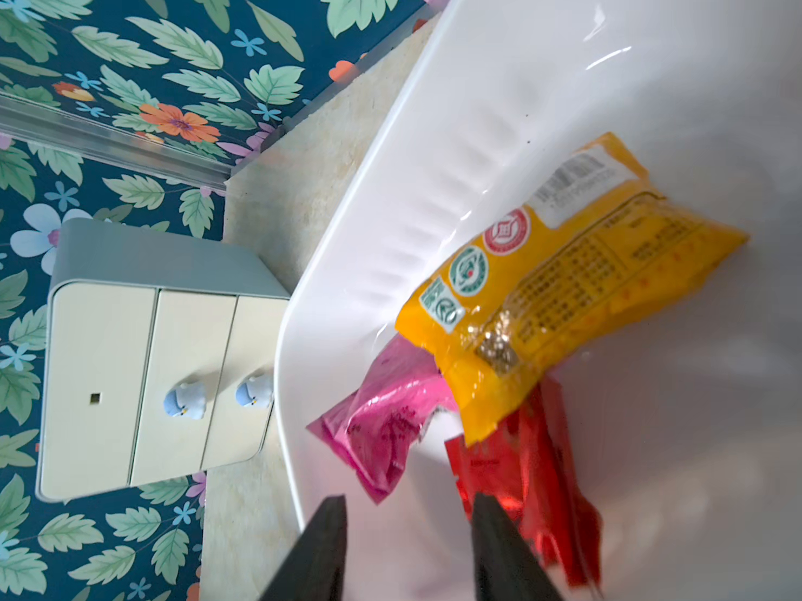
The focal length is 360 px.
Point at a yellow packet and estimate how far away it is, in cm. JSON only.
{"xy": [599, 253], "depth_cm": 10.1}
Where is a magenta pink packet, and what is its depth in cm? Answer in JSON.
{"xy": [372, 427], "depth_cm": 16.7}
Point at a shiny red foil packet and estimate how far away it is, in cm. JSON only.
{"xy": [541, 485], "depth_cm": 11.0}
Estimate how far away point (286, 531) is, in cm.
31.8
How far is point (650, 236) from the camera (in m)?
0.10
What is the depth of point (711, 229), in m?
0.10
